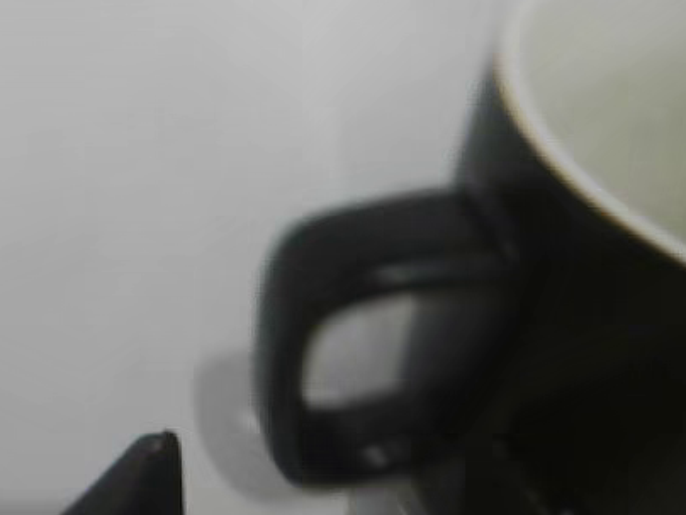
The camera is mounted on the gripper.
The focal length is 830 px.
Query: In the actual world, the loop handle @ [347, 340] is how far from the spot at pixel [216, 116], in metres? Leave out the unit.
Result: 0.081
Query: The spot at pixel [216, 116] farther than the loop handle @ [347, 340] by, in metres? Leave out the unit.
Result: 0.048
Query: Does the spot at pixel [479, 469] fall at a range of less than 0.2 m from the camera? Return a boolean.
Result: true
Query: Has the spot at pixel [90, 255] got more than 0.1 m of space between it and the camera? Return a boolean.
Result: true
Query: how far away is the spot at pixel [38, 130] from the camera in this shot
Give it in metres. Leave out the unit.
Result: 0.213
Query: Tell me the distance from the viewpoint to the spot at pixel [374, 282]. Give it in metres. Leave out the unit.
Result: 0.093
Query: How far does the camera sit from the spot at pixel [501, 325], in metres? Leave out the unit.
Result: 0.098
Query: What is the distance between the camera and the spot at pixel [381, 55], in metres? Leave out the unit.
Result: 0.244
